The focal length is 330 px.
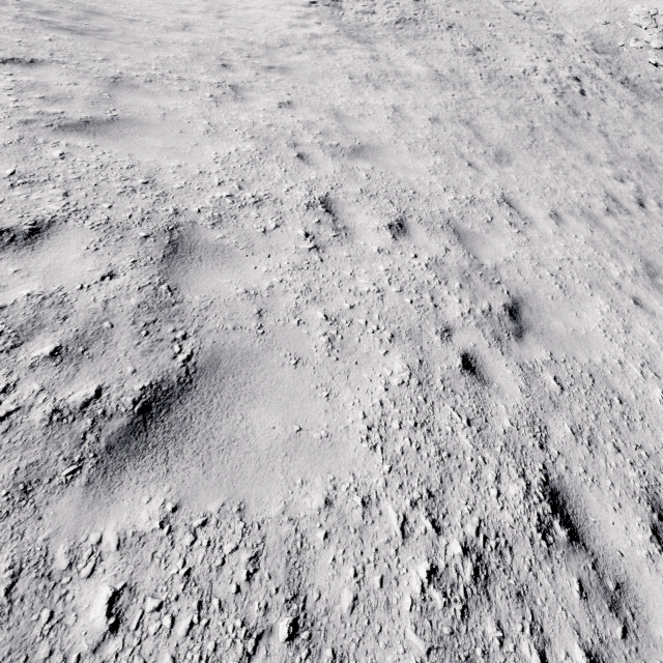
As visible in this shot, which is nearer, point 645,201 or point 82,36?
point 82,36

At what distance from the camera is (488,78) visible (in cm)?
1267

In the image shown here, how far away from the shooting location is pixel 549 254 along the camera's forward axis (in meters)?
5.63

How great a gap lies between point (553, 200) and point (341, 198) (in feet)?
17.5

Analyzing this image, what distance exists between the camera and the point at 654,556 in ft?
8.56

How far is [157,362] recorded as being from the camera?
2.36 m

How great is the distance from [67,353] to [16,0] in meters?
8.85

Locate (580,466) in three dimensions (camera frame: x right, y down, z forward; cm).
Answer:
(223, 121, 296)

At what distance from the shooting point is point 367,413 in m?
2.65

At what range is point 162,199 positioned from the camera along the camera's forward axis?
11.8 feet

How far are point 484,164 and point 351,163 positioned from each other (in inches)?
145

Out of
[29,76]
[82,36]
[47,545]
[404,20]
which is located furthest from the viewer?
[404,20]

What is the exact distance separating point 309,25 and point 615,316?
1373 centimetres

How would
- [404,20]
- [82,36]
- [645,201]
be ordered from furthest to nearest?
[404,20] → [645,201] → [82,36]

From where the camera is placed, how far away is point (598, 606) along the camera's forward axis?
2.23 meters

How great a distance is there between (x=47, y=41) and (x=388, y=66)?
361 inches

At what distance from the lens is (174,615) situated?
61.7 inches

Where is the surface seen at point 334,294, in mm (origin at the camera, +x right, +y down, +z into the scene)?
(27, -383, 3455)

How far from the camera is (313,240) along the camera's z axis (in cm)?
397

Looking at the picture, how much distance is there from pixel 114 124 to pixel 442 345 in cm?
500

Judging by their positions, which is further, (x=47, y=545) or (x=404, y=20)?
(x=404, y=20)

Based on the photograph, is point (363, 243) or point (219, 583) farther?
point (363, 243)

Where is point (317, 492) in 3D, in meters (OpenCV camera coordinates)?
(-0.09, 1.04, 2.15)
